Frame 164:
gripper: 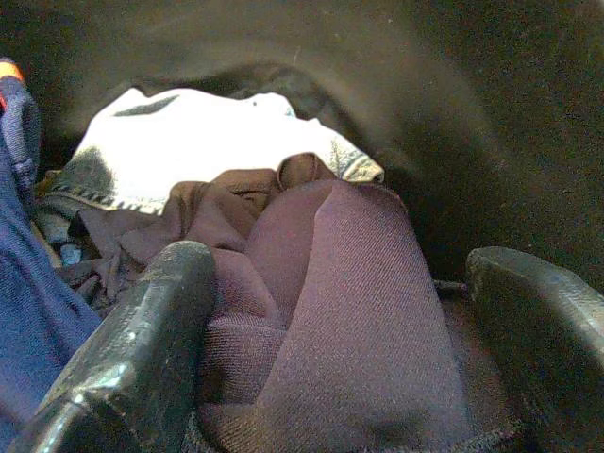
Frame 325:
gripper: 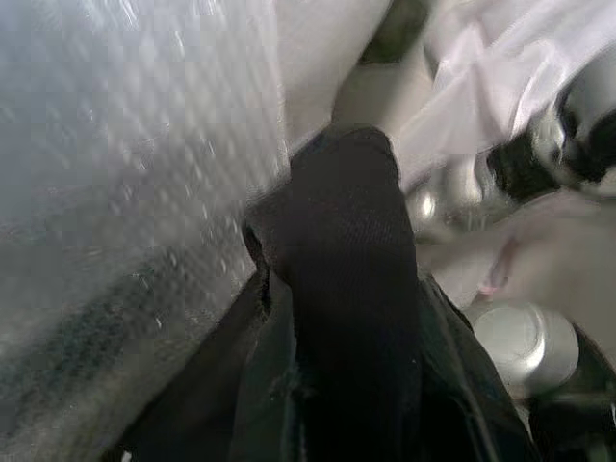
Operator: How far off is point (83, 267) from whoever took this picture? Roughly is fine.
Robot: around 6 in
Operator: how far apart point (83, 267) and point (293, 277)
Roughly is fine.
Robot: around 4 in
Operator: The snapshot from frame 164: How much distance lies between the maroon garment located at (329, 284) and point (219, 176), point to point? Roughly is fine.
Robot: around 5 in
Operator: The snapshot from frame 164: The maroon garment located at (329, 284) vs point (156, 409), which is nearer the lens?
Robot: point (156, 409)
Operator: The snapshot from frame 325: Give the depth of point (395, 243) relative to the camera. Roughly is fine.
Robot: around 3 in
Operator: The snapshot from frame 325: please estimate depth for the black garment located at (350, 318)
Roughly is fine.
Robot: around 3 in
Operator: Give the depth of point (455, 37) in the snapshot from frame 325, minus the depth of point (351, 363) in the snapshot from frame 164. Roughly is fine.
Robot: 15 in
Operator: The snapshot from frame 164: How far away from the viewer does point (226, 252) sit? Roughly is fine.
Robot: around 5 in
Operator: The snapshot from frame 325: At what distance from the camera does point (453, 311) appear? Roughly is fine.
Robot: around 3 in
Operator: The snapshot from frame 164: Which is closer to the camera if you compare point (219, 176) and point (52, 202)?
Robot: point (219, 176)
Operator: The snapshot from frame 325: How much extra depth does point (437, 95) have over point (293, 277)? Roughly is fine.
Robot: around 16 in
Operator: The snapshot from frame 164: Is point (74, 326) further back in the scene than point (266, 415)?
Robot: yes
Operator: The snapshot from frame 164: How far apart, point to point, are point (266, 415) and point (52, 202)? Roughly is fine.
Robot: around 9 in
